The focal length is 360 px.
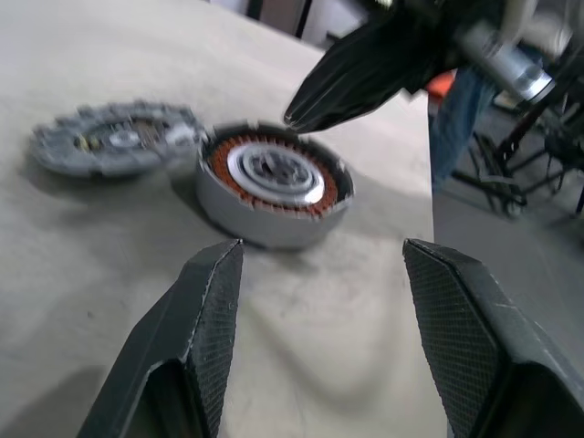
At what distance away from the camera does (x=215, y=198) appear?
0.183 metres

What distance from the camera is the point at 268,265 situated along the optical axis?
0.180 m

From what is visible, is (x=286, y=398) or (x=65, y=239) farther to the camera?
(x=65, y=239)

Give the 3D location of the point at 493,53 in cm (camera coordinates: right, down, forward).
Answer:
(7.7, -6.4, 13.8)

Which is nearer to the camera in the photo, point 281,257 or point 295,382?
point 295,382

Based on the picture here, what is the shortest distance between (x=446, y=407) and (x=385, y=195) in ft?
0.654

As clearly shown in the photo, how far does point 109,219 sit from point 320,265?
0.107 metres

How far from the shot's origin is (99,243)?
159mm

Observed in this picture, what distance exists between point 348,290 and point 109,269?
0.363ft

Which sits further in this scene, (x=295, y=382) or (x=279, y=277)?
(x=279, y=277)

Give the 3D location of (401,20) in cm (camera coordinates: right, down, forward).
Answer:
(4.5, -8.4, 15.0)

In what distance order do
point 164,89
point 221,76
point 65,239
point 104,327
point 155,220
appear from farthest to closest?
point 221,76, point 164,89, point 155,220, point 65,239, point 104,327

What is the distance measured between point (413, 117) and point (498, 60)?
29.4 centimetres

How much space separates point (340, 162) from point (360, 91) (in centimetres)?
8.4

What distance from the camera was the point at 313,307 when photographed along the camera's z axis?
16.8cm

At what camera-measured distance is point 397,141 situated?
0.350 meters

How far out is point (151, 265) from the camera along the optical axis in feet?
0.519

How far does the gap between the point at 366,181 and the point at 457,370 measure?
0.210m

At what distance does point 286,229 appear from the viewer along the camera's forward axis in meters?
0.185

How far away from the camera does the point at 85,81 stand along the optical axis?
26.1cm

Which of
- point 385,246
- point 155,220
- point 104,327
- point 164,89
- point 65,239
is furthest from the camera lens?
point 164,89

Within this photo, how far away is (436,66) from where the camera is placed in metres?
0.160

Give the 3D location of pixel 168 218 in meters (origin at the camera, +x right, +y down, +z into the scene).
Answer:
(-0.064, -0.001, 0.184)
